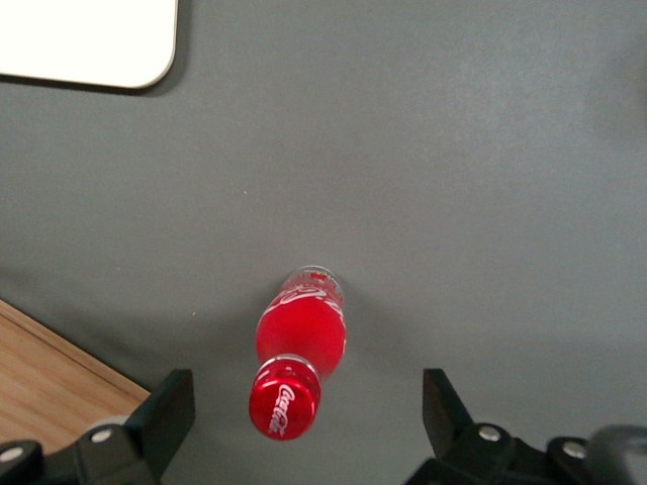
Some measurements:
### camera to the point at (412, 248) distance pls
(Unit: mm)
About 328 mm.

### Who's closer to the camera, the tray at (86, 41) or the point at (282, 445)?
It's the tray at (86, 41).

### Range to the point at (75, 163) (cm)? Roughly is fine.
Around 32 cm.

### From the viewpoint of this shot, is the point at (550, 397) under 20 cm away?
No.

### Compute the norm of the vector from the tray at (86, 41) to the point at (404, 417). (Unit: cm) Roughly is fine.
About 41 cm, straight-line.

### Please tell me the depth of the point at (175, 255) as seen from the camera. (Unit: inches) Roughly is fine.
It's 13 in away.

